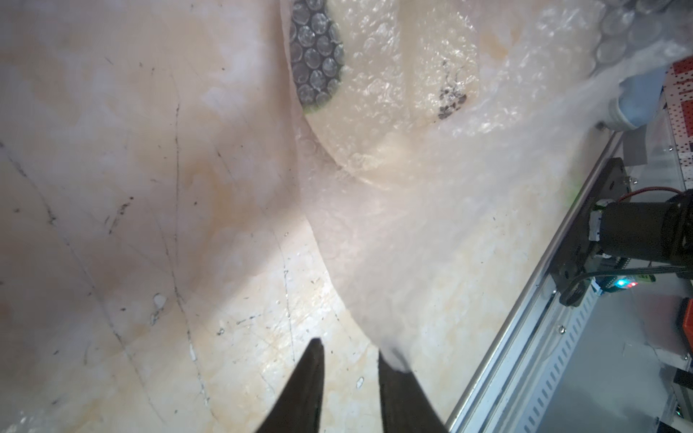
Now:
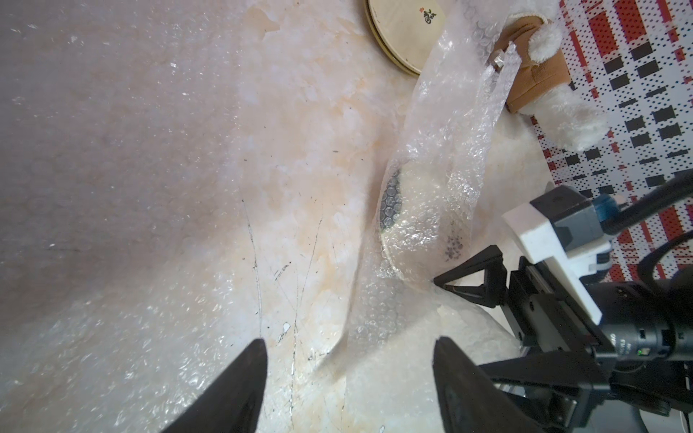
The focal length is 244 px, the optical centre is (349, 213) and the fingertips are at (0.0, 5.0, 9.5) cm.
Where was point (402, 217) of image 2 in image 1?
[339, 62]
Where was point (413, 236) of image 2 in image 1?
[366, 91]
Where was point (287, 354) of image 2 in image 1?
[177, 335]
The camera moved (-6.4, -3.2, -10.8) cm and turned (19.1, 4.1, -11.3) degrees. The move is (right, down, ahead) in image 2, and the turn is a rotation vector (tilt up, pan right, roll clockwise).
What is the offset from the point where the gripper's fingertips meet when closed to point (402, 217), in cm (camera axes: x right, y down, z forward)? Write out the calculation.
In image 1: (339, 62)
Lens distortion: small
With the camera's turn undone = (339, 62) rotated by (-19.1, -4.1, 11.3) degrees = (342, 157)
Parallax in x = 342 − 402 = -60 px
Pixels from centre = 342 − 349 = -7 px
Depth = (focal length × move right − pixels from centre × move ahead) / parallax = (244 × (-6.4) − (-7) × (-10.8)) / (-60) = (-1561.6 − 75.6) / (-60) = -1637.2 / (-60) = 27.3 cm
Right of the camera = (x − centre x) × depth / focal length = (402 − 349) × 27.3 / 244 = 5.9 cm
Down from the camera = (y − centre y) × depth / focal length = (217 − 213) × 27.3 / 244 = 0.4 cm
From the fingertips = (right, down, depth) − fingertips = (5.9, 0.4, 27.3) − (0.0, 5.0, 9.5) = (5.9, -4.6, 17.8) cm
Would closing now pinch that exact spot? no
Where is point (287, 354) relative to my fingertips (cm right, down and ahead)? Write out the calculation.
In image 1: (177, 335)
Lens distortion: small
With the camera's turn undone = (177, 335) rotated by (-19.1, -4.1, 11.3) degrees = (62, 420)
Parallax in x = 62 − 287 = -225 px
Pixels from centre = 62 − 349 = -287 px
Depth = (focal length × move right − pixels from centre × move ahead) / parallax = (244 × (-6.4) − (-287) × (-10.8)) / (-225) = (-1561.6 − 3099.6) / (-225) = -4661.2 / (-225) = 20.7 cm
Right of the camera ≈ -5.3 cm
Down from the camera ≈ 11.2 cm
From the fingertips = (right, down, depth) − fingertips = (-5.3, 11.2, 20.7) − (0.0, 5.0, 9.5) = (-5.3, 6.2, 11.2) cm
Would closing now pinch that exact spot? no
